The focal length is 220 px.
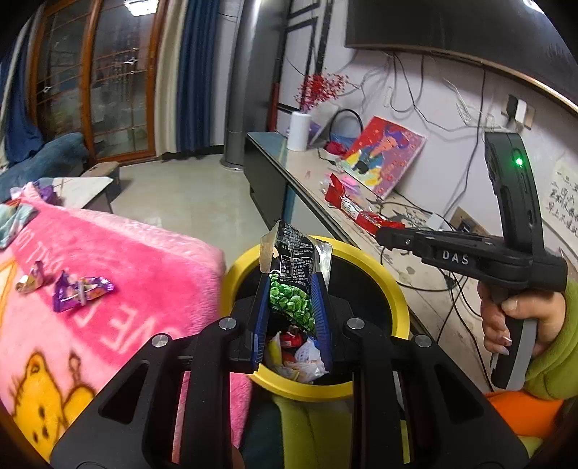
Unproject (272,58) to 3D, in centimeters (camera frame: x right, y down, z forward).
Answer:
(-13.7, -141.4, 142.8)

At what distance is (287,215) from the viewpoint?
0.911m

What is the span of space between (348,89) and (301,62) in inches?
28.37

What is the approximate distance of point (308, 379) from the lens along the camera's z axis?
13.89 inches

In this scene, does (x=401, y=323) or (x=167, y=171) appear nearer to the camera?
(x=401, y=323)

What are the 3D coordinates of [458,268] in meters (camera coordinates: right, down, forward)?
(0.110, 0.025, 0.111)

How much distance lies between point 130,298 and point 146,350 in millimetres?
180

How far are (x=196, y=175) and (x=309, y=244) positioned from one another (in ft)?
5.857

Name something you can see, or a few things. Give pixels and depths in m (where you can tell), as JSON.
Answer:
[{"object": "paper roll", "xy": [299, 131], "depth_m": 1.007}, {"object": "red wrapper", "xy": [356, 213], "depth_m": 0.228}, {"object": "pink blanket", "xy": [108, 260], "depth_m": 0.221}, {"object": "yellow-rimmed trash bin", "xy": [397, 299], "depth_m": 0.299}, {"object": "purple candy wrapper", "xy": [81, 290]}]

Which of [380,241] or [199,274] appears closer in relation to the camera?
[380,241]

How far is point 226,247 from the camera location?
1.097 metres

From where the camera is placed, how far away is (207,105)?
1699mm

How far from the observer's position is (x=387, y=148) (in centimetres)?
77.7

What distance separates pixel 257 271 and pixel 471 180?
0.709 m

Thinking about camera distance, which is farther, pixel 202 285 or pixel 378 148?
pixel 378 148

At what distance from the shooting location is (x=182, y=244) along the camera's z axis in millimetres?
264

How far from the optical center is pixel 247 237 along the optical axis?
46.29 inches

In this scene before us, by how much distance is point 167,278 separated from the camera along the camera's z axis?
0.219 m
